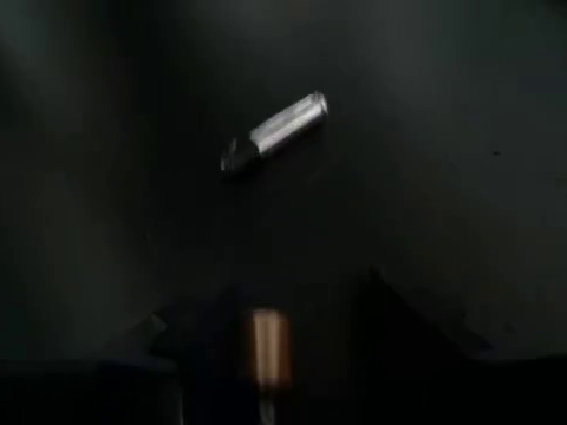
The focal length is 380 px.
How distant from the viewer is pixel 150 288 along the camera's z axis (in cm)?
11.3

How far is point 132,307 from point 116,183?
0.046 metres

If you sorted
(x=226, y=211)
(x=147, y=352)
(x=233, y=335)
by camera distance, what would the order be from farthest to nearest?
1. (x=226, y=211)
2. (x=233, y=335)
3. (x=147, y=352)

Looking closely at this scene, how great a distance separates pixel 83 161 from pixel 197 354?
96 millimetres

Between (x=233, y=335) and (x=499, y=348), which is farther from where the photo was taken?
(x=233, y=335)

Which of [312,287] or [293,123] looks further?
[293,123]

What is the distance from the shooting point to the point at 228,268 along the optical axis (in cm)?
11.7

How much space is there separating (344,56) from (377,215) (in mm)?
78

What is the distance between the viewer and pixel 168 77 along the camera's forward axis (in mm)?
156

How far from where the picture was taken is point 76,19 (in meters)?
0.174

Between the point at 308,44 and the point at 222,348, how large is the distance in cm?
13.5

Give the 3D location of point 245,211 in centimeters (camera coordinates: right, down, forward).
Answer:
(-1.3, 0.0, 12.7)

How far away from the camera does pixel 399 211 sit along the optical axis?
0.130 meters

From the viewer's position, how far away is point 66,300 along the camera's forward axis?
0.110 meters

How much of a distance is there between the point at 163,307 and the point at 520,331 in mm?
100

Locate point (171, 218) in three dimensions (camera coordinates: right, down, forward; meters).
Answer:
(-0.037, 0.002, 0.125)

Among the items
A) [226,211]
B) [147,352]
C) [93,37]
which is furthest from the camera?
[93,37]

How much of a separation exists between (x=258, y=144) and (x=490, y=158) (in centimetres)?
8.3

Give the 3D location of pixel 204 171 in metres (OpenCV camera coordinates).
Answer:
(-0.028, -0.014, 0.134)

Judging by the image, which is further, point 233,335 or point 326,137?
point 326,137

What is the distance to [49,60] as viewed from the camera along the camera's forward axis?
159 mm

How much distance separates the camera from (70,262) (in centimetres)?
11.5

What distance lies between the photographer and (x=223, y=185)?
132mm
